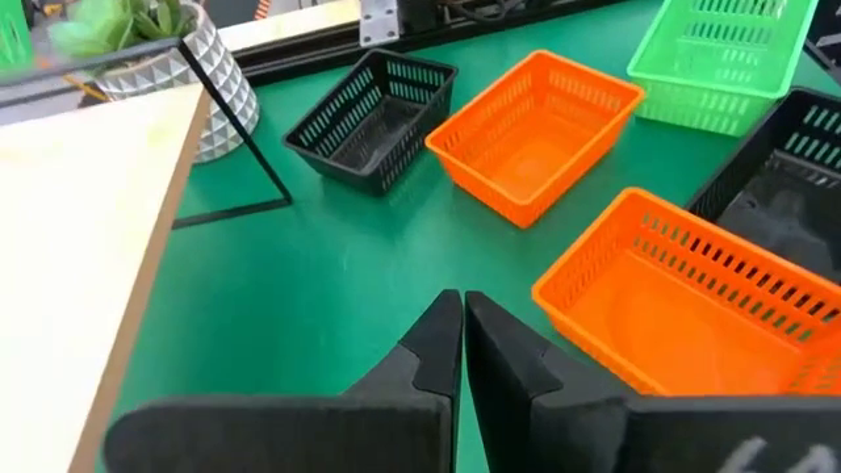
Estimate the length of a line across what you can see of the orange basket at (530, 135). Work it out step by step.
Real size ≈ 15.2 cm
Edges: (468, 191), (594, 70)
Apparent size = √((594 − 468)² + (191 − 70)²) = 175 px
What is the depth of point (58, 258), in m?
0.239
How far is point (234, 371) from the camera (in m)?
0.343
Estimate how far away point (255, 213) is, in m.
0.435
